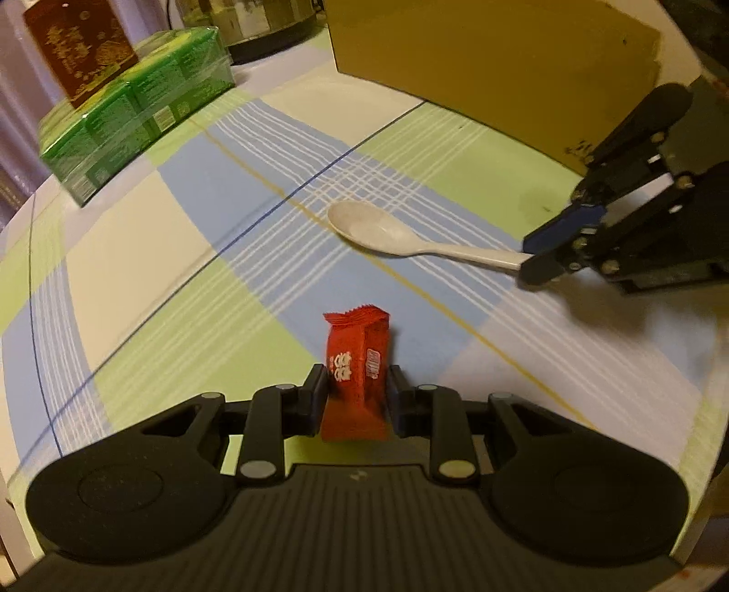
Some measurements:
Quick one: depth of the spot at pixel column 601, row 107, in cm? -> 17.4 cm
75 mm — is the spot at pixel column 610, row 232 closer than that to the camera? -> no
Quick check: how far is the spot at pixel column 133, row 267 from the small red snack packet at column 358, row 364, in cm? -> 22.1 cm
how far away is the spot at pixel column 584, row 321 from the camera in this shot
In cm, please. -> 17.8 cm
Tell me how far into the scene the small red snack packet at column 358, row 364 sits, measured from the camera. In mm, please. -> 144 mm
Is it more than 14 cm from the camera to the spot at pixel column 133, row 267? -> yes
